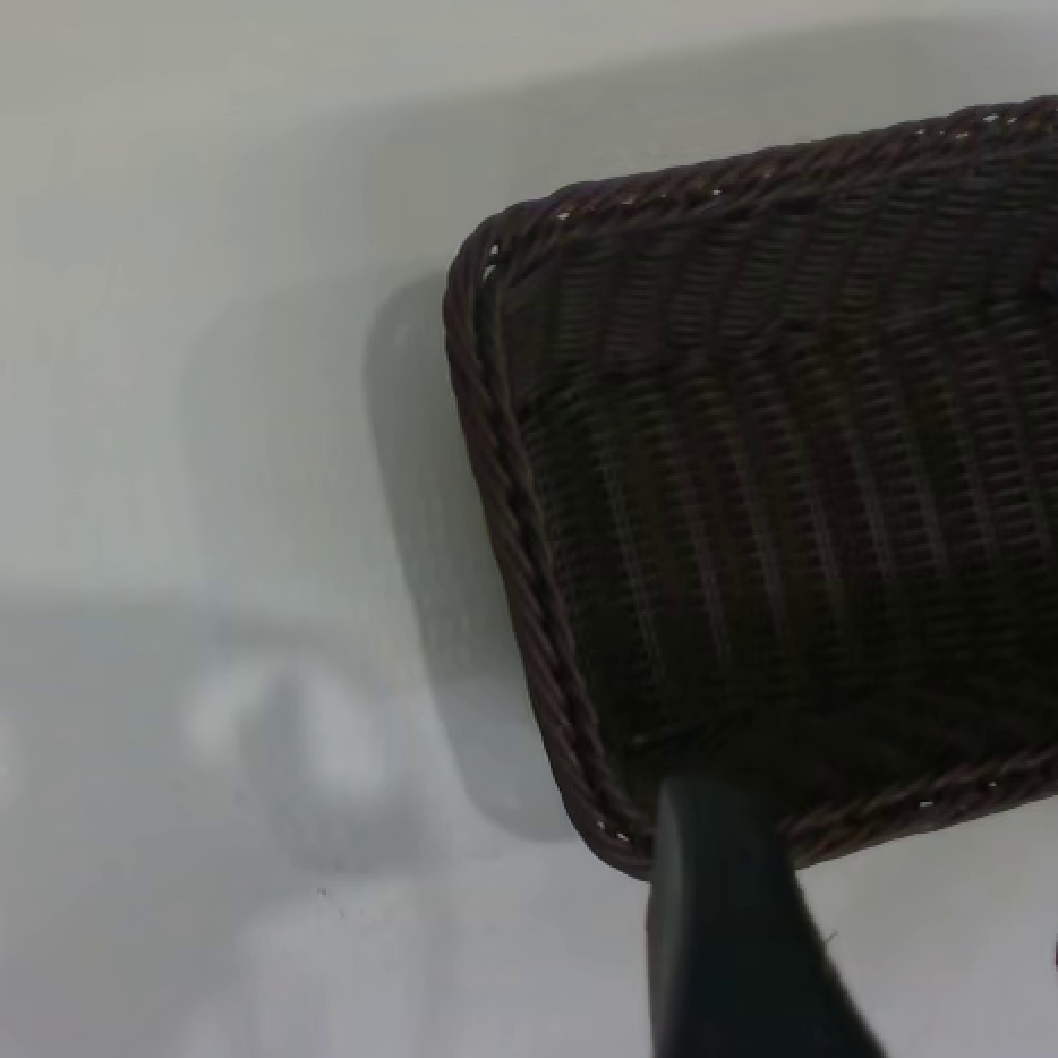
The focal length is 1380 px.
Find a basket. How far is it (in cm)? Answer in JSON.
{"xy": [778, 390], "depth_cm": 49.3}
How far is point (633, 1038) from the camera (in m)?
0.47
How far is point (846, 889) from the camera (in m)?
0.50
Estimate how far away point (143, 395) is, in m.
0.47
